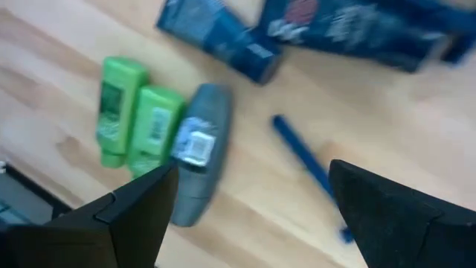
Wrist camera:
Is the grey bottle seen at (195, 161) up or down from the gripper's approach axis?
down
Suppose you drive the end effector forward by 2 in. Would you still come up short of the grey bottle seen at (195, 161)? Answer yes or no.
yes
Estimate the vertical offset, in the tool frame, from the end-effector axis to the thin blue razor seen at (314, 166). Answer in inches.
1.1 in down
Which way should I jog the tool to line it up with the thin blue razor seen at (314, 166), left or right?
right
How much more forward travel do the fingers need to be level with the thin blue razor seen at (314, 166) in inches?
2.5 in
